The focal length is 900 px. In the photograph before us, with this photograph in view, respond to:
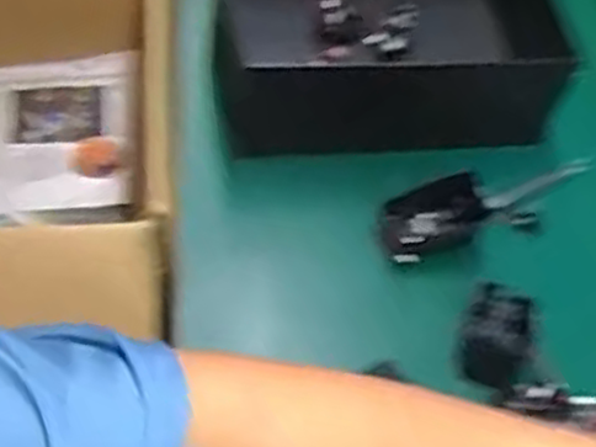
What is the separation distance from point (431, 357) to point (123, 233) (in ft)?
0.679

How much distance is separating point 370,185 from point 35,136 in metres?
0.337

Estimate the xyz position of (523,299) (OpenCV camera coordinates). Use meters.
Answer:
(0.149, 0.051, 0.602)

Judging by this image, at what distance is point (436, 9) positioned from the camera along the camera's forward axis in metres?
0.739

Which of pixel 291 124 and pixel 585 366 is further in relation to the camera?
pixel 291 124

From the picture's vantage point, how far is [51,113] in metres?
0.836

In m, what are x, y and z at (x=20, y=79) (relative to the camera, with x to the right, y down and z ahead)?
(-0.260, -0.135, 0.844)

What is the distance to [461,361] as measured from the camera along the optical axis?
1.849 ft

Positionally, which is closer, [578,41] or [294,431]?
[294,431]

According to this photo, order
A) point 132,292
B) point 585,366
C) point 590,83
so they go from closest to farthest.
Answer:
point 132,292 → point 585,366 → point 590,83

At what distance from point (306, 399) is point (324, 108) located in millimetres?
381

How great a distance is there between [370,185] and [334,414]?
0.280 meters

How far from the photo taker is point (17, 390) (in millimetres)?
312

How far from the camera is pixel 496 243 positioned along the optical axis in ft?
2.023

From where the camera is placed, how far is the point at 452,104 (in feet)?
2.497

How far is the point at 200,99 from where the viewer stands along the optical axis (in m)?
0.742

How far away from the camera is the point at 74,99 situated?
2.787 ft

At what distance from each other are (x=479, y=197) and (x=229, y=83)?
0.754 feet

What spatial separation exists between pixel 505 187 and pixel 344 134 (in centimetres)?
16.9

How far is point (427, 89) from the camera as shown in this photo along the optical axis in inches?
29.41

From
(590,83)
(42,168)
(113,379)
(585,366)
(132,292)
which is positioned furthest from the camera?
(42,168)

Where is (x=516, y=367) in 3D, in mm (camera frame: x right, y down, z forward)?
(134, 88, 556)

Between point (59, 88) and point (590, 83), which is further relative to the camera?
point (59, 88)
